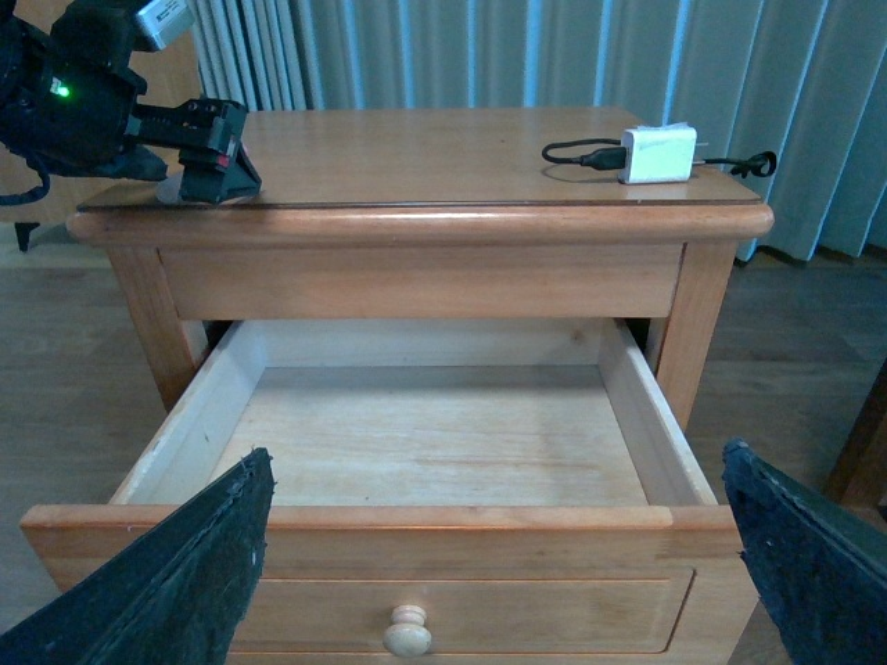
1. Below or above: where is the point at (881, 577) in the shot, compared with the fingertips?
below
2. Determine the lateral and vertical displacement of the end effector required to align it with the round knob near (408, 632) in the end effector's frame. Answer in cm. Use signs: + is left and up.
(+2.7, -20.0)
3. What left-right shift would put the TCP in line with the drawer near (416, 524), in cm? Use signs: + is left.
+2.2
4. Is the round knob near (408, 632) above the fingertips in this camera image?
no
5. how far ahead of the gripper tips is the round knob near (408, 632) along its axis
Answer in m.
0.092
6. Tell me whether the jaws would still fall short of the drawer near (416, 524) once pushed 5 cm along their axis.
yes
